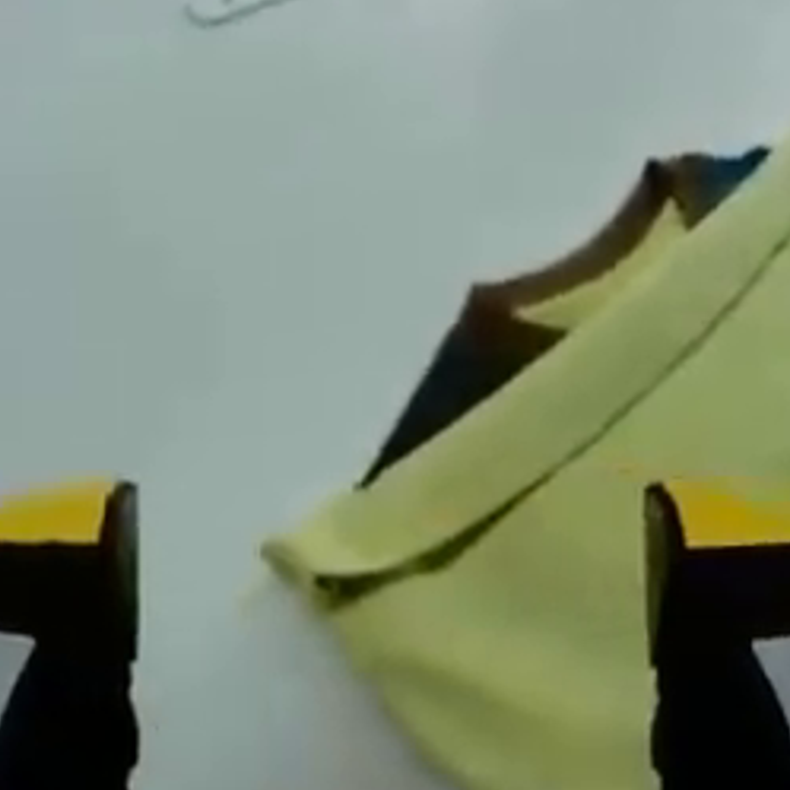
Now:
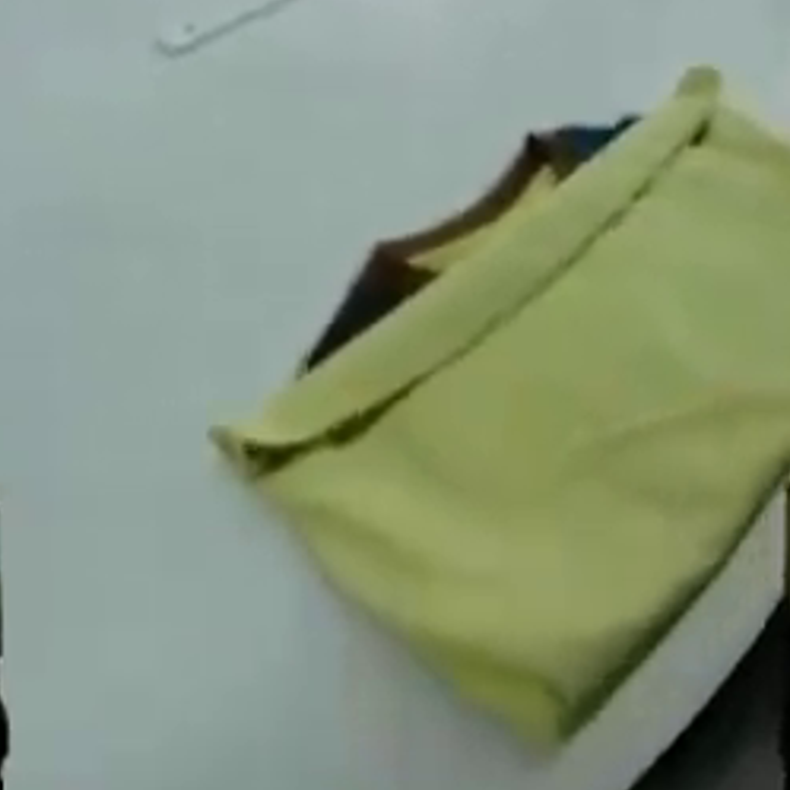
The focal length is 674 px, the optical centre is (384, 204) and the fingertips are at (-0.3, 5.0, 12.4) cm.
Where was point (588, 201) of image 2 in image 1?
[729, 252]
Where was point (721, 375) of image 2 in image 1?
out of view
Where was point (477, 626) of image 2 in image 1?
out of view
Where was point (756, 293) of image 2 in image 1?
out of view
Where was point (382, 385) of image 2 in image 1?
[488, 495]
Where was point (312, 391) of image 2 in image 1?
[399, 501]
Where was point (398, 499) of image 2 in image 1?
[502, 641]
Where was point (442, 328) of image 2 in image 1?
[565, 413]
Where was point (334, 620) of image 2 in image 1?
out of view
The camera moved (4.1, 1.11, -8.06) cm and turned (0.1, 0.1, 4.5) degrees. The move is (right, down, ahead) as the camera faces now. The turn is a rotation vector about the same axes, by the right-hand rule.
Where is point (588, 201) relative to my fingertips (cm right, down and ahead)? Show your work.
In image 1: (729, 252)
Lens distortion: too large to triangulate
Estimated depth ≈ 34.7 cm
Right of the camera ≈ 10.8 cm
Down from the camera ≈ -0.2 cm
Offset = (right, down, depth) - fingertips = (10.8, -0.2, 34.7) - (-0.3, 5.0, 12.4) = (11.1, -5.2, 22.3) cm
Between the fingers? no
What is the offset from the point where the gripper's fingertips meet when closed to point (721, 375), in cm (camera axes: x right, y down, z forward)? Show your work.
In image 1: out of view, so can't triangulate
Estimated depth ≈ 26.2 cm
Right of the camera ≈ 14.8 cm
Down from the camera ≈ 7.5 cm
Offset = (right, down, depth) - fingertips = (14.8, 7.5, 26.2) - (-0.3, 5.0, 12.4) = (15.1, 2.5, 13.8) cm
Between the fingers? no
